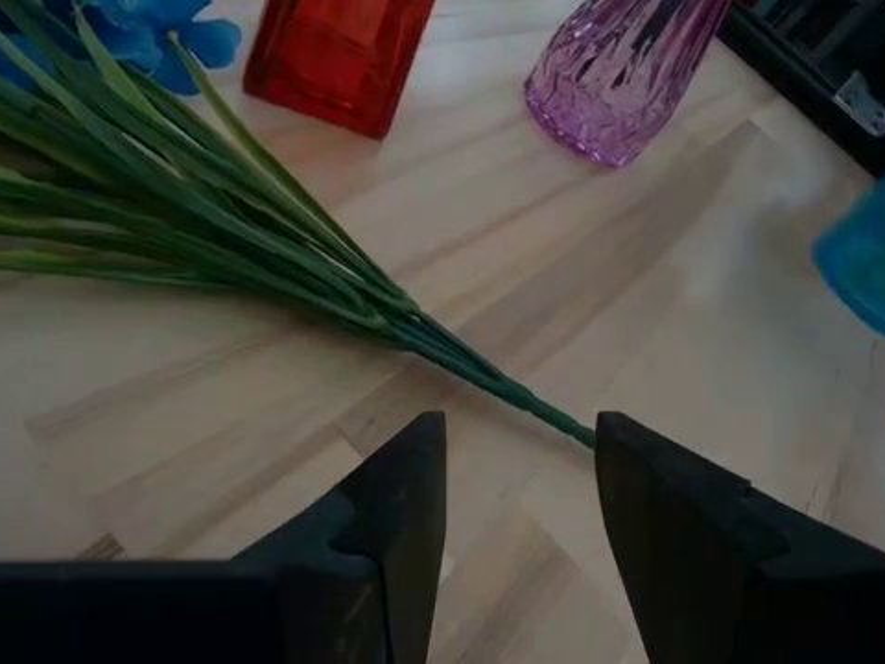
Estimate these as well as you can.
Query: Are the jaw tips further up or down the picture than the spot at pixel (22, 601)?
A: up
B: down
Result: A
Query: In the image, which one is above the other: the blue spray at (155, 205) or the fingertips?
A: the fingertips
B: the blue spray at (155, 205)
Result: B
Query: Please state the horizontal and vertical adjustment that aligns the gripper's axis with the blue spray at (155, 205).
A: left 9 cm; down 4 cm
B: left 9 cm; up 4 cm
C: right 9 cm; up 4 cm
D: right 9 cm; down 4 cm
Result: B
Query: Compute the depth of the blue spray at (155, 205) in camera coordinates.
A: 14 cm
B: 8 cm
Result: A
